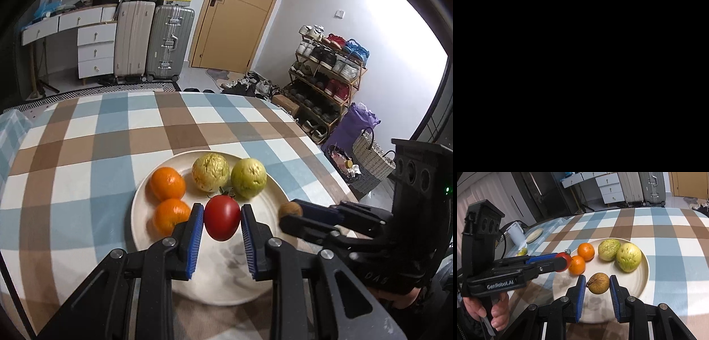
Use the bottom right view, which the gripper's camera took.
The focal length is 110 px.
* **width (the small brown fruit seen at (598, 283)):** 3 centimeters
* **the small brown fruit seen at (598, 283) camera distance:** 12 centimeters
